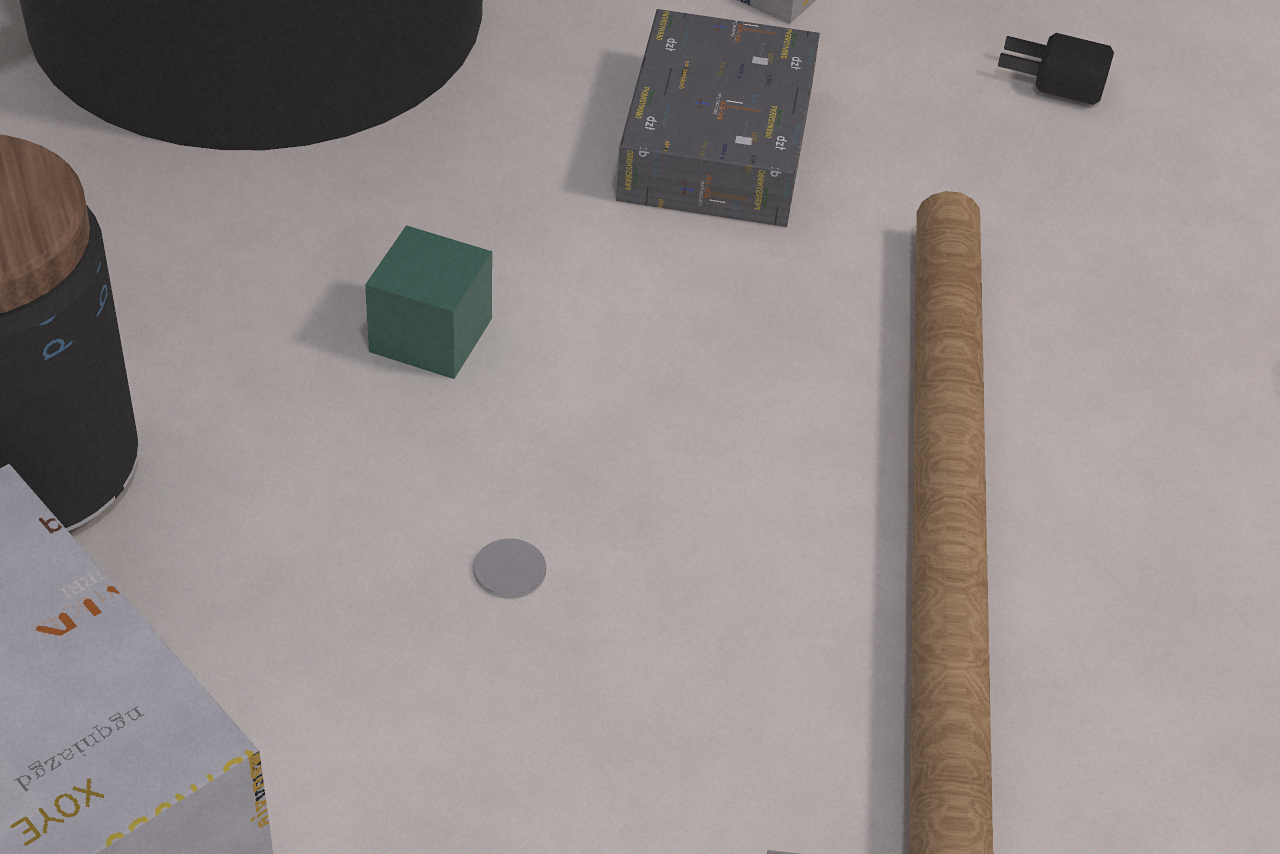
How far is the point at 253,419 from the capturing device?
0.74m

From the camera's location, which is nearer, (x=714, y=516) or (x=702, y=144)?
(x=714, y=516)

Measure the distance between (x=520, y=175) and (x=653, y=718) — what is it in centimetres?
26.5

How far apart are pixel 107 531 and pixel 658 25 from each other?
0.32 m

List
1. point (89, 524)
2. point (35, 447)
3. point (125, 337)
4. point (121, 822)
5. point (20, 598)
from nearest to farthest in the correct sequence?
point (121, 822), point (20, 598), point (35, 447), point (89, 524), point (125, 337)

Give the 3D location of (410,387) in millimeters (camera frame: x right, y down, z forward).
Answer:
(-83, -14, 760)

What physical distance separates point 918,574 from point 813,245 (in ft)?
0.59

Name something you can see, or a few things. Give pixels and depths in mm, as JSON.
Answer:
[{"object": "box", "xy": [718, 118], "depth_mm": 828}, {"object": "charger", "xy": [1062, 65], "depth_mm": 882}]

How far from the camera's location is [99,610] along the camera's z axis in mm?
614

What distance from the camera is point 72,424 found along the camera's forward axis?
0.67 m

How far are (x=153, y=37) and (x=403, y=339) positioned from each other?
6.33 inches

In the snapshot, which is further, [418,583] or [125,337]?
[125,337]

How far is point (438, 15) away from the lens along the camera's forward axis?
84.7 cm

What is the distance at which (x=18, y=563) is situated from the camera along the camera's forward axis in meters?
0.62

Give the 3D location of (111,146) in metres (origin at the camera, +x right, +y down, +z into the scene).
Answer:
(-0.211, -0.112, 0.840)

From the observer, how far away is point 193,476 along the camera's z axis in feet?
2.38

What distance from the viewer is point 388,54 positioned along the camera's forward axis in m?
0.84

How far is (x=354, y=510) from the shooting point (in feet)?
2.36
